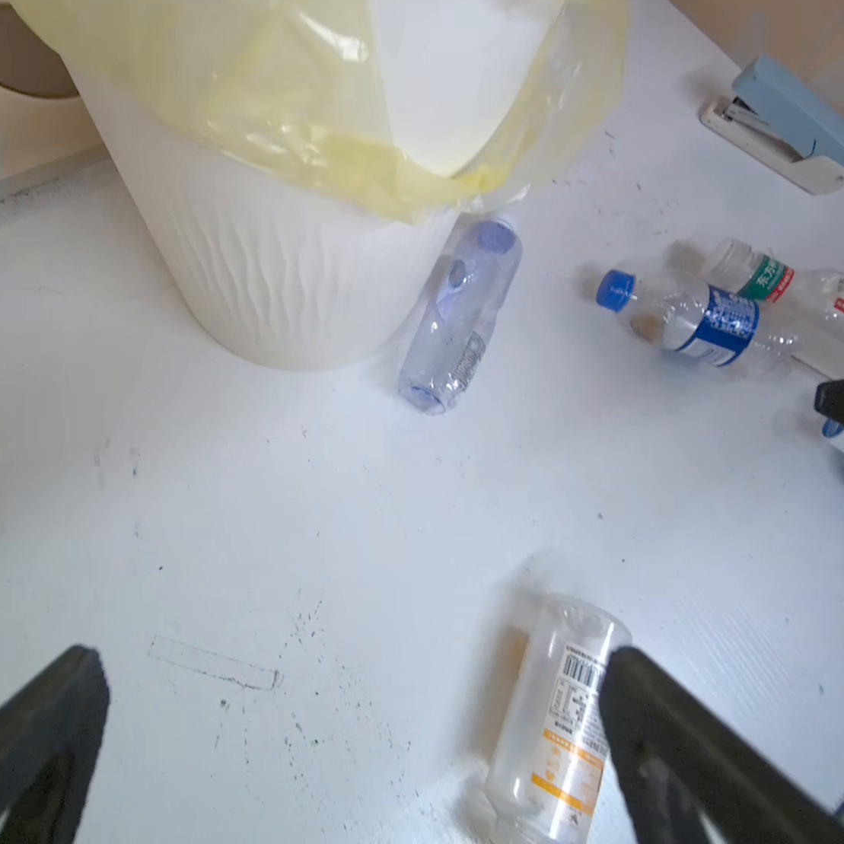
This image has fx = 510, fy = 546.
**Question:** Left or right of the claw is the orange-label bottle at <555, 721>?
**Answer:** Right

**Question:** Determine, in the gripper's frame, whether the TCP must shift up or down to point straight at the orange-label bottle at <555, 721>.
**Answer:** Down

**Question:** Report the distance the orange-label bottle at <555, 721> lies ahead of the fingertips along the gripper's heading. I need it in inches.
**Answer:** Around 4.5 in

